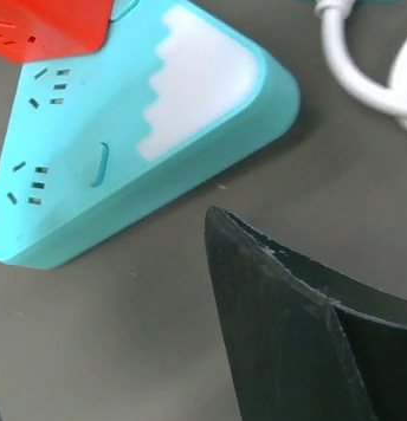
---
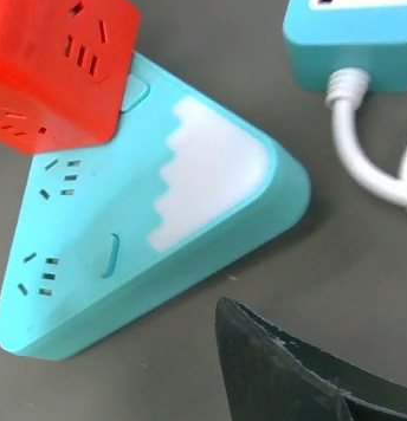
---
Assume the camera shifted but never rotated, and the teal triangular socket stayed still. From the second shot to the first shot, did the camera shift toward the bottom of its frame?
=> yes
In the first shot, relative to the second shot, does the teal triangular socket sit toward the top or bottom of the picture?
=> top
